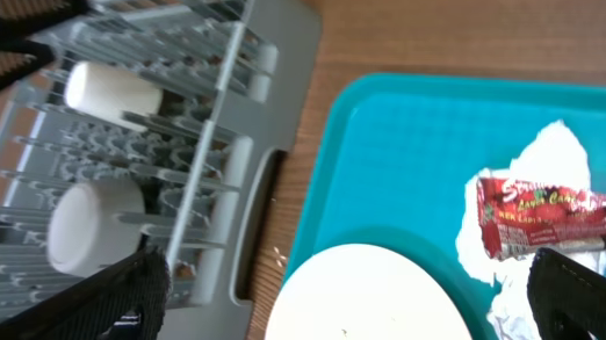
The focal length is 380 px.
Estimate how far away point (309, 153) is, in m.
0.391
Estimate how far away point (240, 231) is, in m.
0.355
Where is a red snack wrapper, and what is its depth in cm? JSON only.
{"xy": [594, 212], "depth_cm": 23.2}
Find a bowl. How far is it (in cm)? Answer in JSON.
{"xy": [89, 228], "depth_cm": 38.2}
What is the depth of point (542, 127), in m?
0.285
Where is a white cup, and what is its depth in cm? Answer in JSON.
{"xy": [113, 91], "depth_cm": 42.6}
